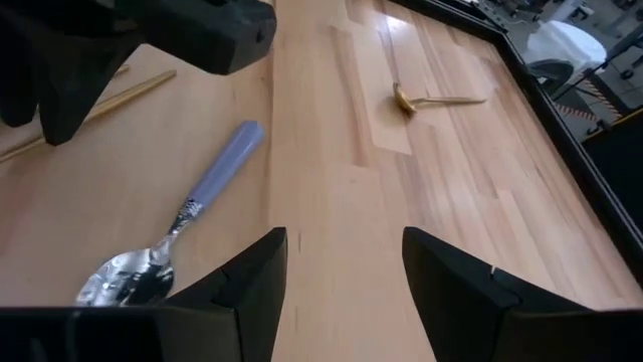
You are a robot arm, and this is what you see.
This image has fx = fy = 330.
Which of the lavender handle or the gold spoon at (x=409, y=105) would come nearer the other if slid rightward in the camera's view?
the lavender handle
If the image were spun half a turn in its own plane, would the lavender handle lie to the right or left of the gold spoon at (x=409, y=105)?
right
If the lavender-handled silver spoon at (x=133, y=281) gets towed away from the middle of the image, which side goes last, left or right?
right
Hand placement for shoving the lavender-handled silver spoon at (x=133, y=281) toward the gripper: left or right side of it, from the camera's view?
left
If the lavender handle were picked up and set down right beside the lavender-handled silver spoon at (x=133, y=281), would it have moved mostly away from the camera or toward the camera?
toward the camera
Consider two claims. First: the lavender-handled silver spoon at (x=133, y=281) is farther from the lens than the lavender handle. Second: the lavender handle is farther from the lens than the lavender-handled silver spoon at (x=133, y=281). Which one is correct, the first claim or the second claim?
the second claim
